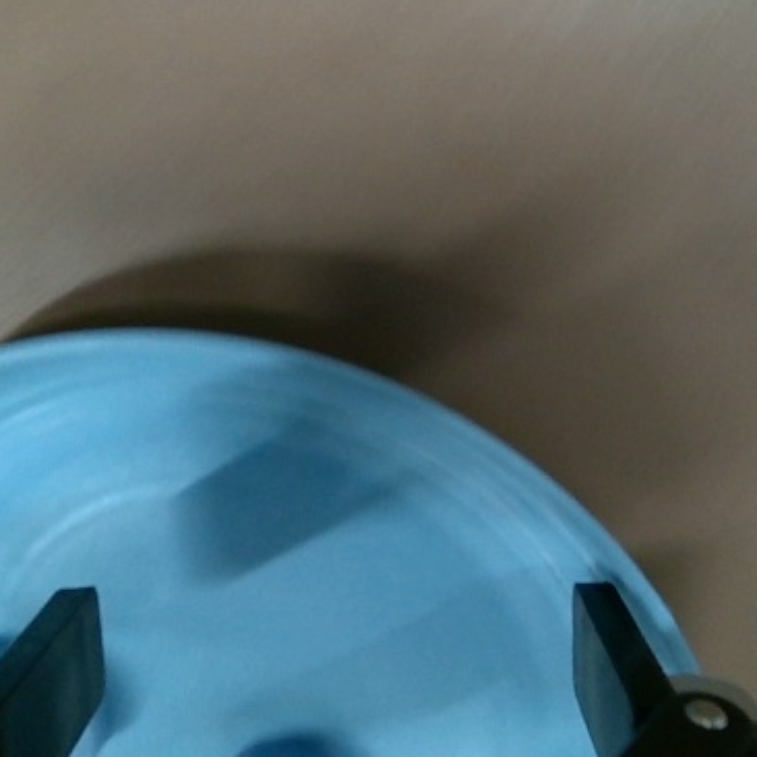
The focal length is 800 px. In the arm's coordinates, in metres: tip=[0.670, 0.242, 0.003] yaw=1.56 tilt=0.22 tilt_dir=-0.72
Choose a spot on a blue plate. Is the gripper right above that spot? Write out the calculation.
Blue plate: pixel (327, 561)
Going straight down, the gripper lands at: (340, 596)
Gap right in the image ≈ -0.003 m
Gap up in the image ≈ 0.009 m
Image right, in the arm's axes = (cos(yaw), sin(yaw)) = (cos(1.56), sin(1.56)) = (0.011, 1.000)
Image up, in the arm's axes = (-sin(yaw), cos(yaw)) = (-1.000, 0.011)
Move = gap right * image right + gap up * image up = -0.003 * (0.011, 1.000) + 0.009 * (-1.000, 0.011) = (-0.009, -0.003) m
New position = tip + move = (0.670, 0.242) + (-0.009, -0.003) = (0.661, 0.239) m
Distance to move = sqrt((-0.009)^2 + (-0.003)^2) = 0.009 m
Lined up (within 0.02 m)? 0.009 < 0.02, so yes
